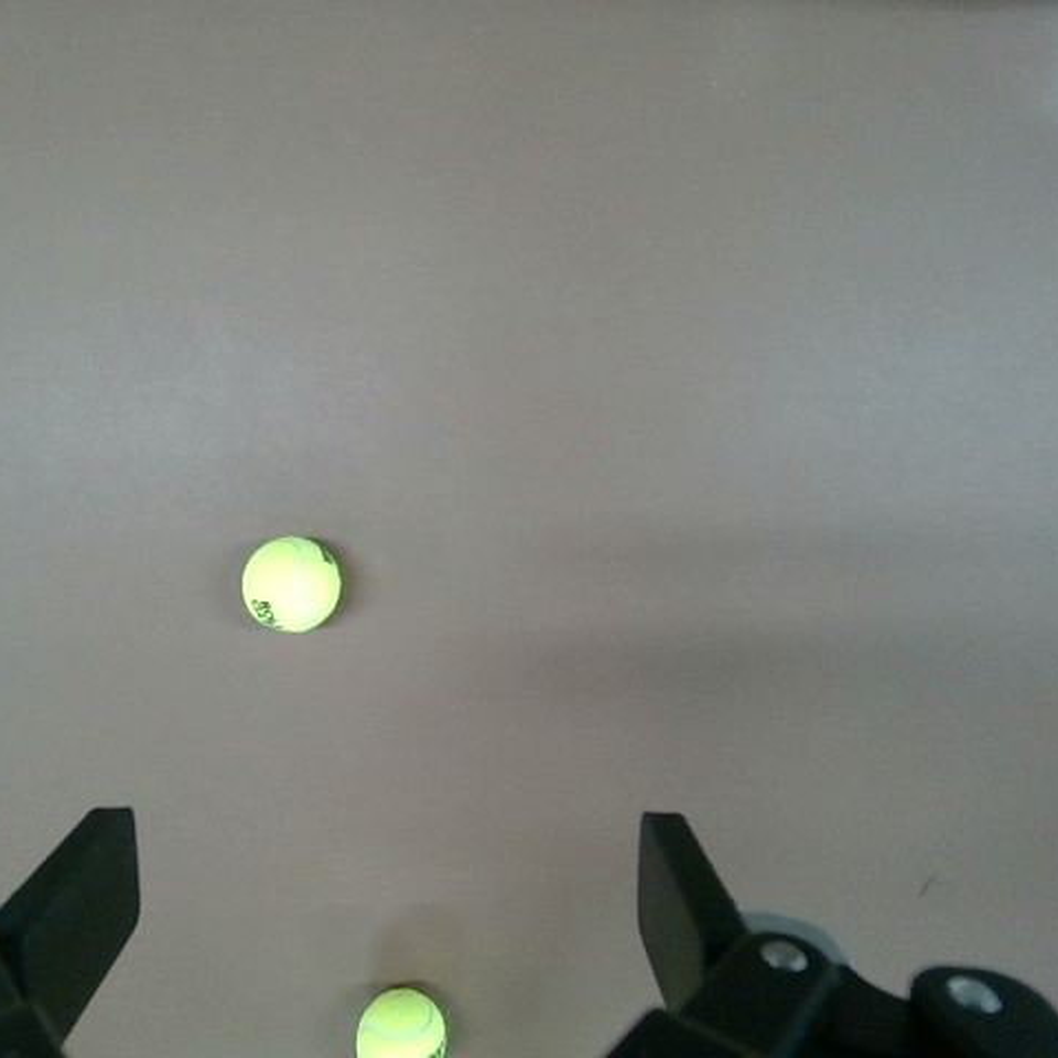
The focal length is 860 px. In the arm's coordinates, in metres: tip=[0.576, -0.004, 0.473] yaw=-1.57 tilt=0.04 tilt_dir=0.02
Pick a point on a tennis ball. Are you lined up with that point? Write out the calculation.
Tennis ball: at (289, 574)
Where the gripper would land: (429, 591)
Error right in the picture ≈ -0.094 m
Error up in the picture ≈ 0.020 m
Picture right, in the arm's axes = (cos(yaw), sin(yaw)) = (cos(-1.57), sin(-1.57)) = (0.001, -1.000)
Picture up, in the arm's axes = (-sin(yaw), cos(yaw)) = (1.000, 0.001)
Move = error right · picture right + error up · picture up = -0.094 · (0.001, -1.000) + 0.020 · (1.000, 0.001) = (0.020, 0.094) m
Target = tip + move = (0.576, -0.004) + (0.020, 0.094) = (0.596, 0.090) m
Length of the move = √(0.020² + 0.094²) = 0.096 m
Lined up (within 0.02 m)? 0.096 ≥ 0.02, so no
